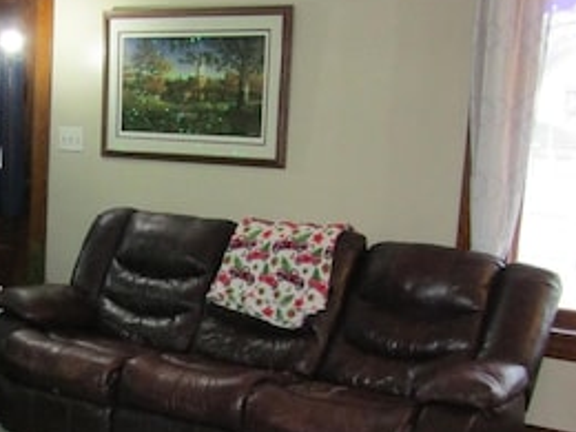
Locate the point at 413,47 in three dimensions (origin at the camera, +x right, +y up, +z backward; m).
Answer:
(0.52, 0.71, -4.24)

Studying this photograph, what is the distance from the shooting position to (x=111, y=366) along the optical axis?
368 cm

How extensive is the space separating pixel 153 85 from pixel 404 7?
1.32 meters

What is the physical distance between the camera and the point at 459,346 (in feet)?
12.1

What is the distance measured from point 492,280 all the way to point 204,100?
1.70 m

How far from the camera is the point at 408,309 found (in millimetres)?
3856

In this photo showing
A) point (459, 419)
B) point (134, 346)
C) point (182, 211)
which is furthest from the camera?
point (182, 211)

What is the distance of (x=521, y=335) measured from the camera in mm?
3633

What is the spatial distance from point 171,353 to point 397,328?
37.3 inches

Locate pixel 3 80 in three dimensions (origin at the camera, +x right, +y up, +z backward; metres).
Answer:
(-1.58, 0.75, -5.15)

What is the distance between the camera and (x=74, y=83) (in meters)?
5.07

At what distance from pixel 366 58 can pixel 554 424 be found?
1.75 m

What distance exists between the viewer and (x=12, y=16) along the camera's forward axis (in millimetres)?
5244

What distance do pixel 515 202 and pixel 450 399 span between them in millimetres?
1102

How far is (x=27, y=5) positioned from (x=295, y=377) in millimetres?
2745

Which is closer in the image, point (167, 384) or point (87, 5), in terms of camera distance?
point (167, 384)

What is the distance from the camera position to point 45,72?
5144 millimetres

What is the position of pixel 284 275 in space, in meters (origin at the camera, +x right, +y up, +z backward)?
(-0.02, -0.25, -3.98)

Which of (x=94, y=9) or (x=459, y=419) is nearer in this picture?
(x=459, y=419)

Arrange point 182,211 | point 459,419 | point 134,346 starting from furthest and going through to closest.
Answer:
point 182,211 → point 134,346 → point 459,419

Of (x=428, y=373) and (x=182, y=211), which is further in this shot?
(x=182, y=211)

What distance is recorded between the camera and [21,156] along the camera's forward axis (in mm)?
5163

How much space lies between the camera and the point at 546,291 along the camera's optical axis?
3734 millimetres
